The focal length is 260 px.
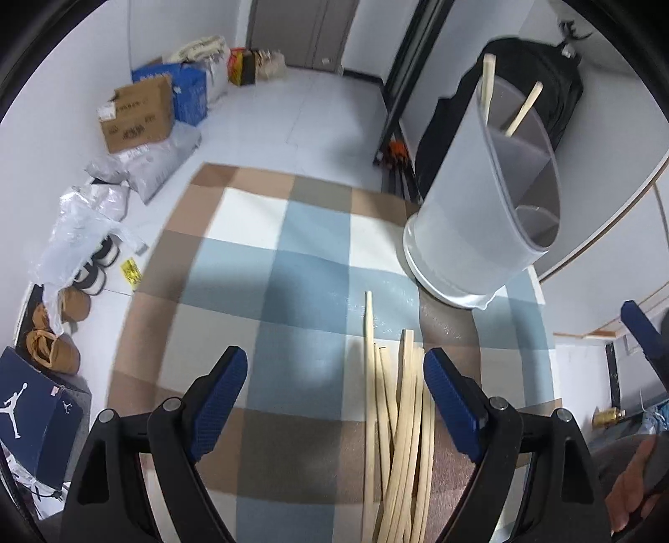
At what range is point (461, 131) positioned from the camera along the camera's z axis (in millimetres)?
132

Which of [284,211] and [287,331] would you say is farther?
[284,211]

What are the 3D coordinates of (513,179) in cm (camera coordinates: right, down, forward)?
(14.4, -8.5, 15.7)

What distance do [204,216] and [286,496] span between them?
8.95 inches

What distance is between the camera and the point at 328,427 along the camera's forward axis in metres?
0.149

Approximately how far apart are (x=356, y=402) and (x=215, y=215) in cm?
19.1

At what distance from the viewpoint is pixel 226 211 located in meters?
0.211

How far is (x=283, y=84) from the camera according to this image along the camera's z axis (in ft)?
4.341

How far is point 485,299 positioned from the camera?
0.204 meters

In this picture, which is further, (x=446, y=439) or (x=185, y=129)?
(x=185, y=129)

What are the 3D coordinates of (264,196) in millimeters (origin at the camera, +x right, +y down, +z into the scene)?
(-66, -85, 230)

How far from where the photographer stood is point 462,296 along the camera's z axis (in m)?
0.201

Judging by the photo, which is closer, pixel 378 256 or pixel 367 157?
pixel 378 256

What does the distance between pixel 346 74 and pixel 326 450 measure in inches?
97.20

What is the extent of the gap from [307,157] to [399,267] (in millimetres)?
878

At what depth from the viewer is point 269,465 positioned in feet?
0.421

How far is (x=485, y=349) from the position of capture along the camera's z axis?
0.663 feet
